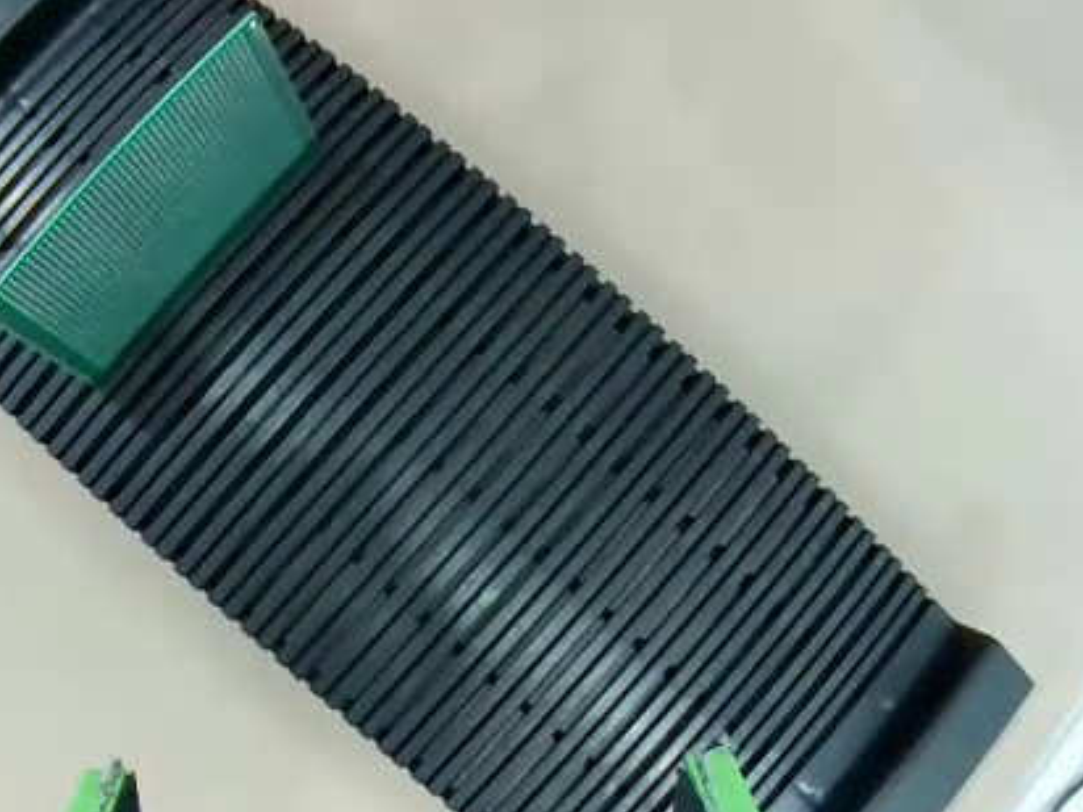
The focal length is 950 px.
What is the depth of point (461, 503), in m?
0.329
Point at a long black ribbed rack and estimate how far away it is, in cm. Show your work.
Pixel: (406, 437)
Endpoints: (251, 631), (579, 259)
Span in pixels = sqrt((579 - 251)**2 + (631 - 259)**2) = 496 px
Physical span ~ 17.6 cm
Distance = focal length * physical span / span in pixels = 950 * 17.6 / 496 = 33.7 cm
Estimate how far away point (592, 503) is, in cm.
33.1
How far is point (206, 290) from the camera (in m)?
0.328
